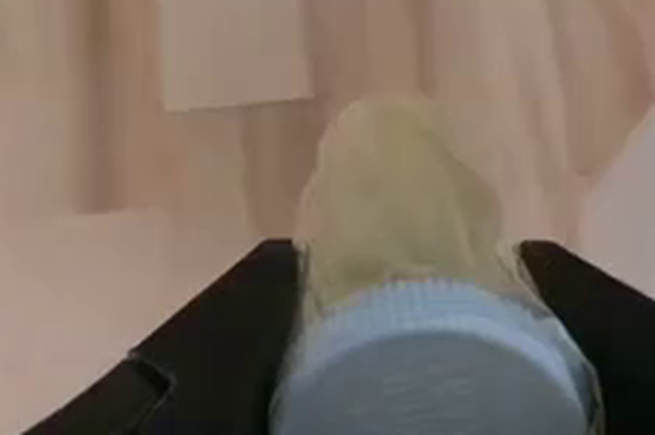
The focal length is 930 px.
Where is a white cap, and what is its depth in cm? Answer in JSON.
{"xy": [436, 399], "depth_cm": 7.1}
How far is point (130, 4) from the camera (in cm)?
26.0
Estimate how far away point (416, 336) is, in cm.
7.0
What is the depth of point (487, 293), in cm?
7.3
